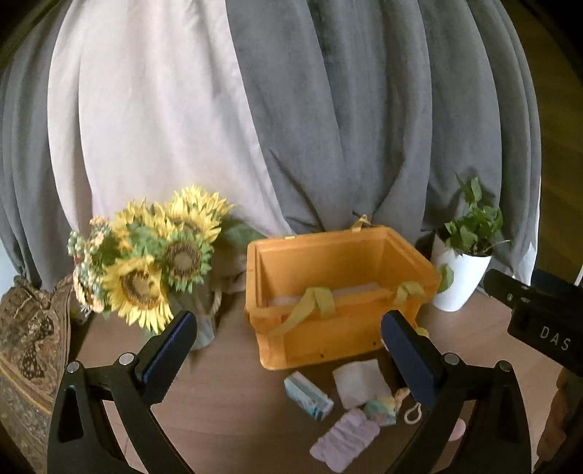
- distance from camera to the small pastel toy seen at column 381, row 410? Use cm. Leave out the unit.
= 21.5
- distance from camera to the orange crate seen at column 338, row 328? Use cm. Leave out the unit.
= 30.4
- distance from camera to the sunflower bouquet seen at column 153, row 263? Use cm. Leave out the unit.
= 20.3
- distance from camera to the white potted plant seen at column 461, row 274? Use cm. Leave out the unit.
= 33.2
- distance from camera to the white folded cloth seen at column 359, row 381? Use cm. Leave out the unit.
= 28.7
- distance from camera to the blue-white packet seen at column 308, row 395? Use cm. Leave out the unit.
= 24.4
